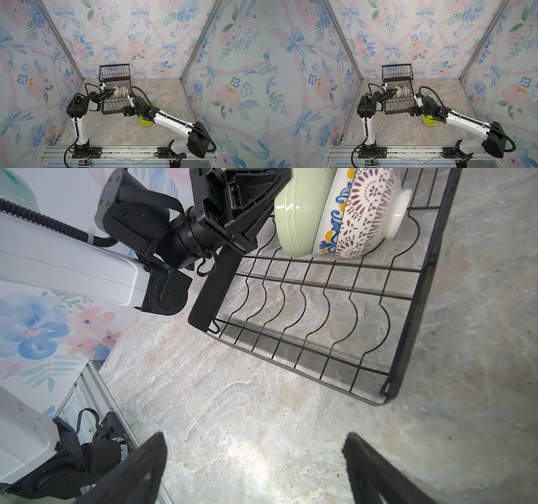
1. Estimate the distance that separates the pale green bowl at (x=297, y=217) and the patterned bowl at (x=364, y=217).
75 mm
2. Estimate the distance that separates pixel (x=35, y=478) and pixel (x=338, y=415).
422 mm
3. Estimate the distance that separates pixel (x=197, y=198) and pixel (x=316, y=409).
287 mm
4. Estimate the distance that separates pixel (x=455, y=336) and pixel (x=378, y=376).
92 mm
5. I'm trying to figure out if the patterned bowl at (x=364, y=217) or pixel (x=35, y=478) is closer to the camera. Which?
the patterned bowl at (x=364, y=217)
